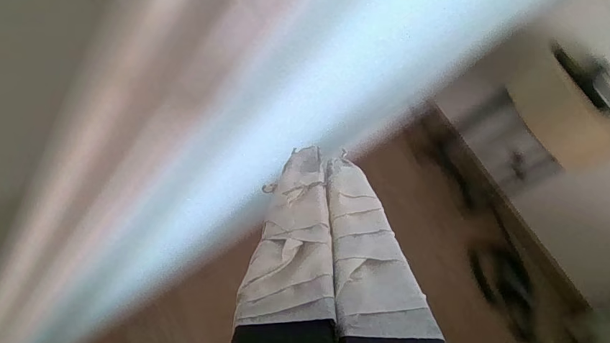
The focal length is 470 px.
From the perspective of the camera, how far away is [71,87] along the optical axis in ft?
1.554

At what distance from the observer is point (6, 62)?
1.444 feet

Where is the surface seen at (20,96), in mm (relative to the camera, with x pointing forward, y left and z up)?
(427, 271, 71)

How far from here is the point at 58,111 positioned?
446mm

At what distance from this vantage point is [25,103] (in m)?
0.426

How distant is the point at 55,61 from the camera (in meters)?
0.479

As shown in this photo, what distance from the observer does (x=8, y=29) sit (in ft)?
1.525

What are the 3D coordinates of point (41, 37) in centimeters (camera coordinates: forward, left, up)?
(48.6, 28.4, 14.5)

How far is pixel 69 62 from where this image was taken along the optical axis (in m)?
0.489

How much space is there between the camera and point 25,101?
0.427 meters

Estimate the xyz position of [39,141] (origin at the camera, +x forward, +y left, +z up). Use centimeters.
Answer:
(41.3, 24.4, 2.8)

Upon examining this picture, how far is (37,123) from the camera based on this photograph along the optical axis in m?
0.423
